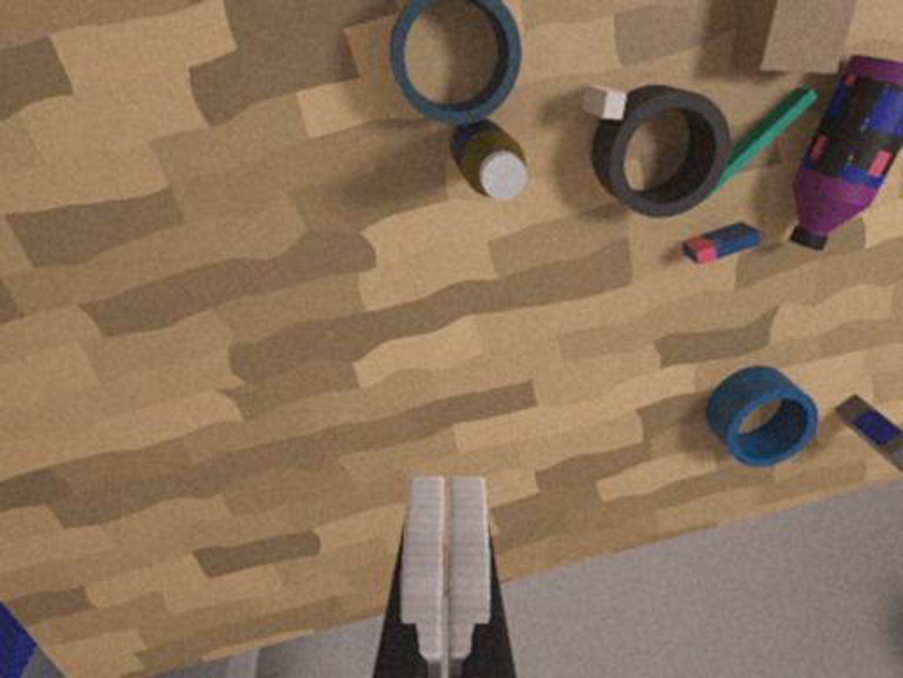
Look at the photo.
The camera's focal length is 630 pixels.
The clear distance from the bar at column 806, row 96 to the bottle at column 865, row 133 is 13 mm.
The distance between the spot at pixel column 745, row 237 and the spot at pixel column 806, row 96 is 122 mm.
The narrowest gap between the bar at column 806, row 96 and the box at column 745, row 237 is 39 mm.
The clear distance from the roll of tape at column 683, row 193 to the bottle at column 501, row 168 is 77 mm.
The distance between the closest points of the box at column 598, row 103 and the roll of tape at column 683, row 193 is 5 mm.
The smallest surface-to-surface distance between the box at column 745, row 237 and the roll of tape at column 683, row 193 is 49 mm.
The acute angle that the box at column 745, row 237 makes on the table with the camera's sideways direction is 17°.
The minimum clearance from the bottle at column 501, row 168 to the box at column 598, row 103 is 69 mm.
